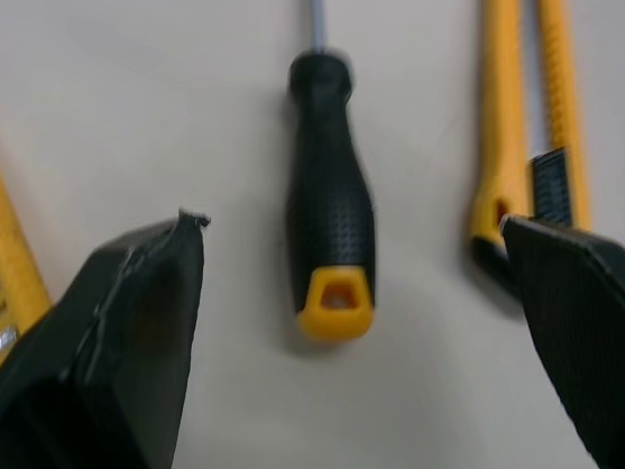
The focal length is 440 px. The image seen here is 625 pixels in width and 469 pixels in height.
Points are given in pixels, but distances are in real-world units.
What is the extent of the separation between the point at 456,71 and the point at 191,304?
117mm

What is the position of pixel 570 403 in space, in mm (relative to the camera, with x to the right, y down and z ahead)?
(43, 28, 72)

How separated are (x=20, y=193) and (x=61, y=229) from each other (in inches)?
0.68

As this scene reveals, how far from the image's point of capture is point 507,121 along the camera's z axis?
13.4cm

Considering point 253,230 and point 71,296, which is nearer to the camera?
point 71,296

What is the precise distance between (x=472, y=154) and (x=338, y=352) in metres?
0.07

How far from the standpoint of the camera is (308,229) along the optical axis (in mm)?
113

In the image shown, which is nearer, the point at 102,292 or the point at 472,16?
the point at 102,292

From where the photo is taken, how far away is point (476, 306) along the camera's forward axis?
11.9 cm

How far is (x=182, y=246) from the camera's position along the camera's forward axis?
0.08 metres

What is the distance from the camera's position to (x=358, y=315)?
0.11 metres

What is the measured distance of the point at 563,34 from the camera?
0.487 ft

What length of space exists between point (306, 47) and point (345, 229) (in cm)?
7.0

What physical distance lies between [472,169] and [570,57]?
0.06 m

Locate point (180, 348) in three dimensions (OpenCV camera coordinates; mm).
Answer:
(-24, 21, 82)

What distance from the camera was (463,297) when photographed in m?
0.12

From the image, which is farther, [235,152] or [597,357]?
[235,152]

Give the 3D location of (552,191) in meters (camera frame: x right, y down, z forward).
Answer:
(0.073, -0.013, 0.130)

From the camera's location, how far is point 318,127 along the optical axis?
0.411 feet

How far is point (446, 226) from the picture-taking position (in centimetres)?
12.8

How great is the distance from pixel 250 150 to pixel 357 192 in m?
0.04
